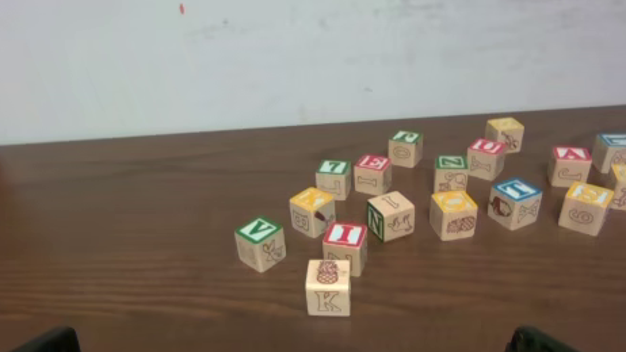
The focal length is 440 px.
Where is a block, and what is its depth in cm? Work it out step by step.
Pixel: (327, 284)
Edge pixels: (327, 260), (327, 316)
Apparent size = 316 − 260 = 56 px
Real size ≈ 3.9 cm
Distance = focal length × real size ÷ apparent size = 440 × 3.9 ÷ 56 = 30.6 cm
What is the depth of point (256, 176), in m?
0.51
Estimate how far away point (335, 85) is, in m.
0.59
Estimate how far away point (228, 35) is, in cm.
56.9
